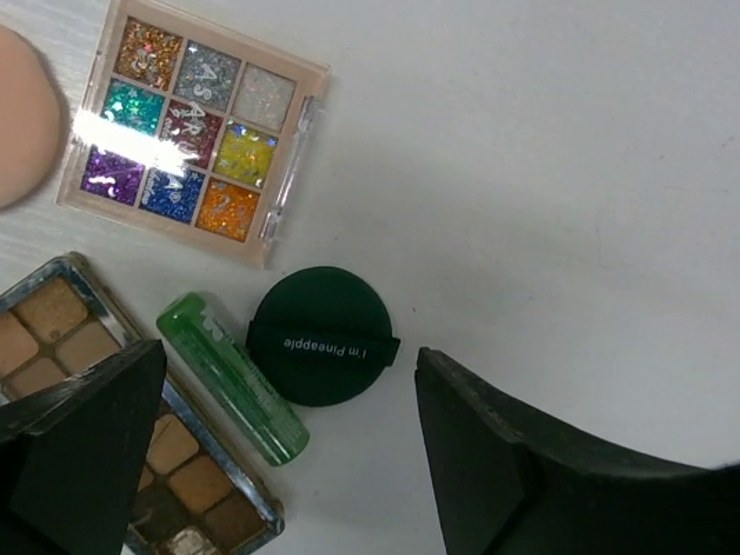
Query: From where this photo was taken, how far away is the multicolour palette at pixel column 195, row 116? Tell me briefly.
Result: That's 7 inches.
Query: If the hand keeps moving straight where it points, how far until the fingertips are level with the dark green round compact at pixel column 322, row 340? Tell me briefly.
Result: 1 inch along the approach axis.
Query: Find: distance between gripper tips and the green tube at pixel column 189, row 323. Tell me briefly.
Result: 2 inches, roughly.
Query: In order to align with the multicolour palette at pixel column 195, row 116, should the arm translate left or right? Tell me briefly.
Result: Easy: left.
